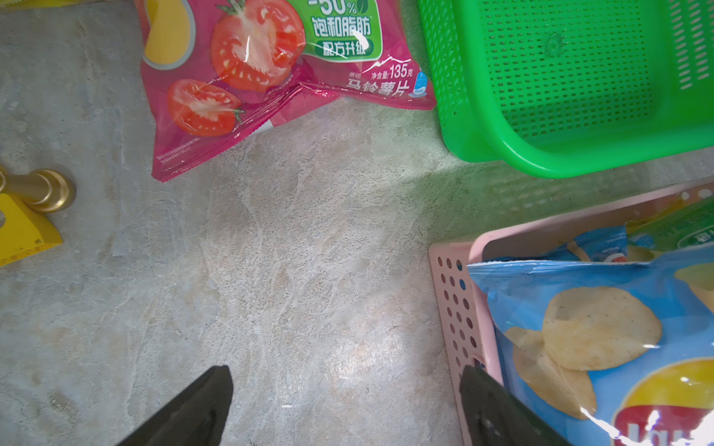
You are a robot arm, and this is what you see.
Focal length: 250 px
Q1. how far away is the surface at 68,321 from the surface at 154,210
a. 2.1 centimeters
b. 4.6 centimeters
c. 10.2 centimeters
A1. c.

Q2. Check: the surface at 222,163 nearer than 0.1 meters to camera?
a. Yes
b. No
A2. b.

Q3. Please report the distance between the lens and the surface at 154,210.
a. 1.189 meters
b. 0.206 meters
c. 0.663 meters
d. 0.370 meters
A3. b.

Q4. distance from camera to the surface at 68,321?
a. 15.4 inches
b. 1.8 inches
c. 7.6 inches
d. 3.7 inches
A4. c.

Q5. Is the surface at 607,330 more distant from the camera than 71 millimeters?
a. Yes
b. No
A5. a.

